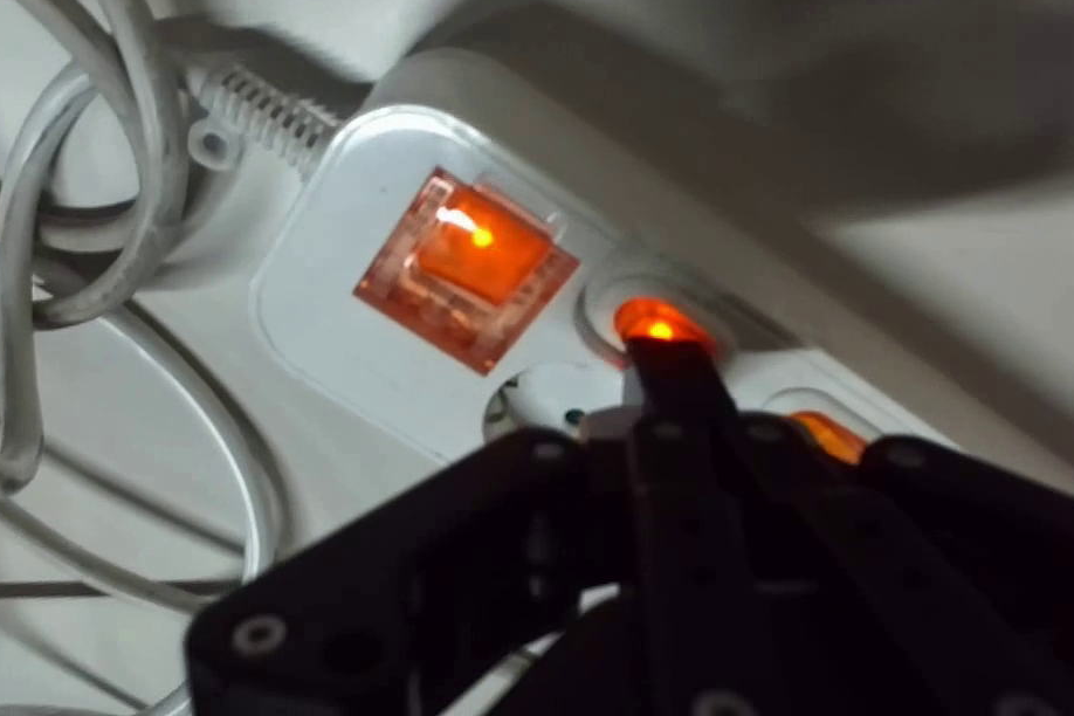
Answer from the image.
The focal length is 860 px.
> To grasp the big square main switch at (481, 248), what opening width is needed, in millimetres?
32 mm
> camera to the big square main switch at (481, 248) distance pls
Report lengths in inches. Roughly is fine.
6 in
